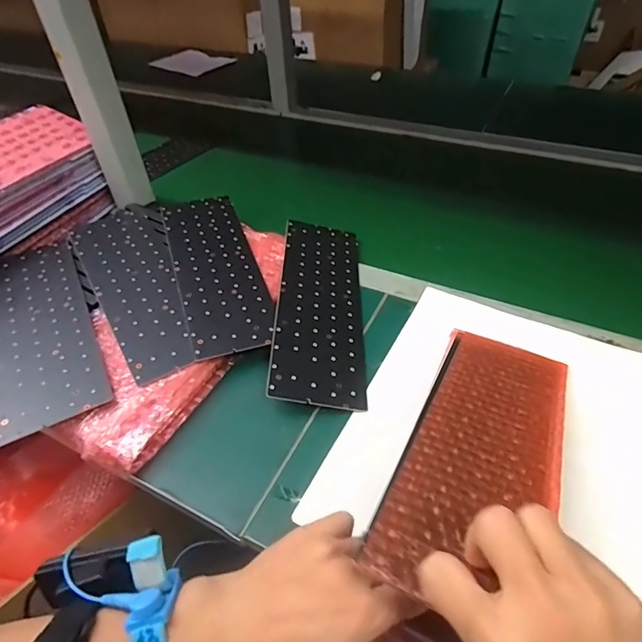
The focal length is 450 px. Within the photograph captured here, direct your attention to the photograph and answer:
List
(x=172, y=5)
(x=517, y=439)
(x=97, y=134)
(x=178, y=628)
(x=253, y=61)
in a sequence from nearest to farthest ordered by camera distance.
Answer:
(x=178, y=628)
(x=517, y=439)
(x=97, y=134)
(x=253, y=61)
(x=172, y=5)

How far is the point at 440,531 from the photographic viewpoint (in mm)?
258

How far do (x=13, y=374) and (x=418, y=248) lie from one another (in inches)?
30.26

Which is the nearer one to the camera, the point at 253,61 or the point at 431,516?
the point at 431,516

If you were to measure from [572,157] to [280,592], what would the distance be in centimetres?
83.7

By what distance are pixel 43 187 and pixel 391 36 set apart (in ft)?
4.067

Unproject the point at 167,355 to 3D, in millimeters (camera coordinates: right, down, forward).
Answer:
(-149, 33, 436)

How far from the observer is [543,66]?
223.9cm

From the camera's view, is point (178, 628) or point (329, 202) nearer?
point (178, 628)

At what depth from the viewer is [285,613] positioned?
0.244 metres

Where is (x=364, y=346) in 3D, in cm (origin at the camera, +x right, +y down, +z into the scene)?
(4.4, 2.6, 46.0)

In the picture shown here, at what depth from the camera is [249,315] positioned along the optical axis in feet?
1.549

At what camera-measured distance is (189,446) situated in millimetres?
395

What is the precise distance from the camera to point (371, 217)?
94.0 cm

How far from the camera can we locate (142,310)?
0.475 meters

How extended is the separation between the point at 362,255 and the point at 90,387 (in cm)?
67.5

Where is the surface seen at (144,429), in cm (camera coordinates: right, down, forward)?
(-14.9, 9.1, 37.9)

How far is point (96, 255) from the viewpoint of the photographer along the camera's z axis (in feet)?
1.759

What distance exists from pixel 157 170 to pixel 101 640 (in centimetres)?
72.1

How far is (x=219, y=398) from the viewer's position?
1.407 feet

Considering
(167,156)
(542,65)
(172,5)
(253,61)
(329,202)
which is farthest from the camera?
(542,65)

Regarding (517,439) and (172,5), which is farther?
(172,5)

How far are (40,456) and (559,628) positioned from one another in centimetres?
109.3
